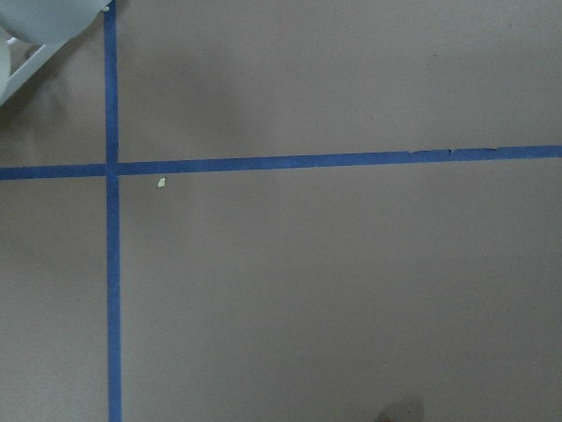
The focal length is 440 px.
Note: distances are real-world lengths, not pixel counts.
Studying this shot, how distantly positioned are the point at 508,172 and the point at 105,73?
32.6 cm

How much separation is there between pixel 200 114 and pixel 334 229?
5.45 inches

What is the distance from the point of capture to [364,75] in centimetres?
34.5

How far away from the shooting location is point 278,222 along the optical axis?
341 millimetres

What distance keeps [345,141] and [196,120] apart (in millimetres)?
119

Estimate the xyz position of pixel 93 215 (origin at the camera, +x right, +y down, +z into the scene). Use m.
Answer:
(-0.145, 0.003, 0.340)

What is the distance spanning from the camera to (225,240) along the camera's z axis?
1.116 ft

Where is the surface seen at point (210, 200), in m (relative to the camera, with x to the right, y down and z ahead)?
(-0.055, -0.008, 0.341)

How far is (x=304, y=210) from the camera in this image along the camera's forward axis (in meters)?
0.341

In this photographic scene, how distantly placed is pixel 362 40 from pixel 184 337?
0.271m

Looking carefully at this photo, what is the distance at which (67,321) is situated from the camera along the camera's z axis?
1.106ft

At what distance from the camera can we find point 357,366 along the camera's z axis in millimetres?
336

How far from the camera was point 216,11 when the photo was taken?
34.6 centimetres

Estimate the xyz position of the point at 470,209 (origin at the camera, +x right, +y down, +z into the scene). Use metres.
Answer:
(0.148, -0.001, 0.342)

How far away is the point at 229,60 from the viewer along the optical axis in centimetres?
34.5

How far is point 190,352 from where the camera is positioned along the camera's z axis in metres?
0.337

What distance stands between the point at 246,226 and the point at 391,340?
142 millimetres

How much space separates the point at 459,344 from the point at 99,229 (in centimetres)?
29.2
